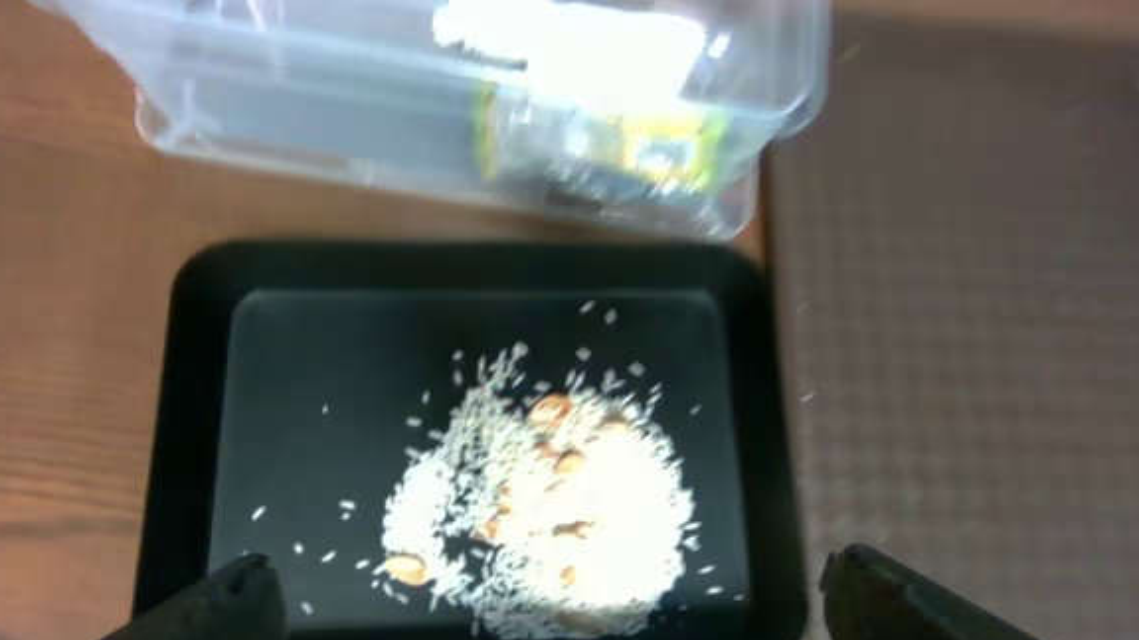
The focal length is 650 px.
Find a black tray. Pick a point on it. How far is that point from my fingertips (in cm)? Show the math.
Where the fingertips would meet: pixel (542, 583), depth: about 9.5 cm
Black tray: pixel (317, 324), depth: about 31.8 cm
Ahead = object depth - fingertip depth = 31.8 - 9.5 = 22.3 cm
Right of the fingertips: about -11.4 cm
Down from the fingertips: about -5.0 cm
Distance = sqrt(ahead^2 + right^2 + down^2) = sqrt(22.3^2 + (-11.4)^2 + (-5.0)^2) = 25.5 cm
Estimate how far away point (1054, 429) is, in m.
0.337
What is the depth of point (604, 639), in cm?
29.1
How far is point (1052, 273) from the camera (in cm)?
36.3
